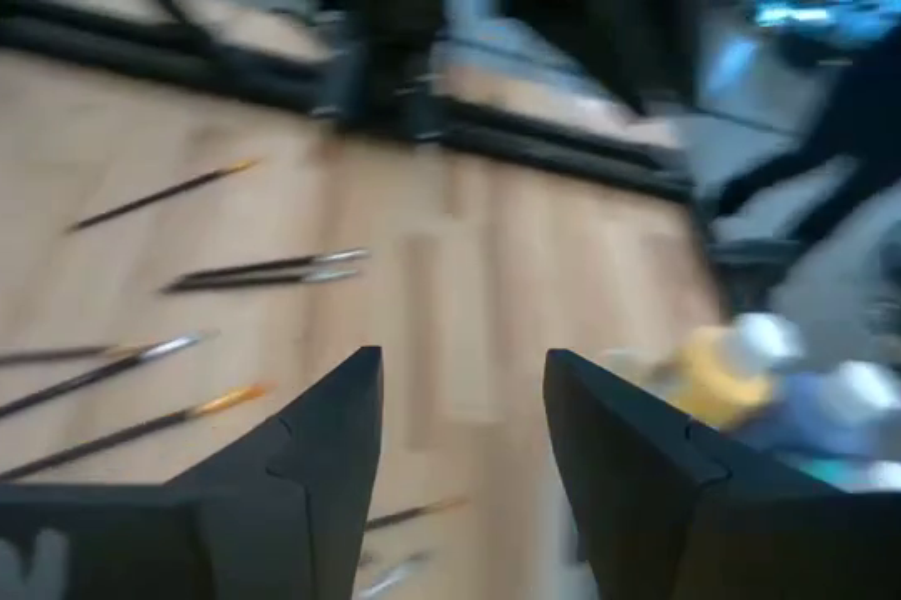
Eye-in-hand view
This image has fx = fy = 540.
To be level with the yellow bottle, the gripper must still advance 15 cm.
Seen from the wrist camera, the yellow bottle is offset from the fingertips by 14 cm right.
